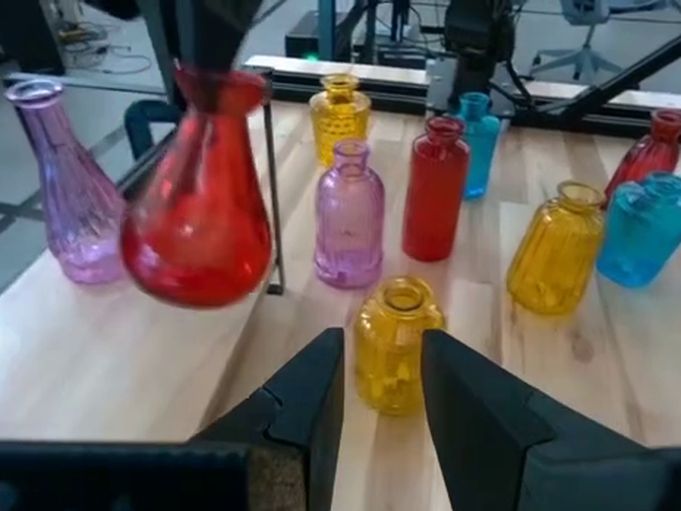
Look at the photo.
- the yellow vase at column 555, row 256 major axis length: 11.3 centimetres
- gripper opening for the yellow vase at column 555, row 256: 5.7 centimetres
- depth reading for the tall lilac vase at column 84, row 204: 34.5 centimetres
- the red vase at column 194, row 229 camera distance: 19.8 centimetres
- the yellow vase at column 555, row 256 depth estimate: 38.1 centimetres
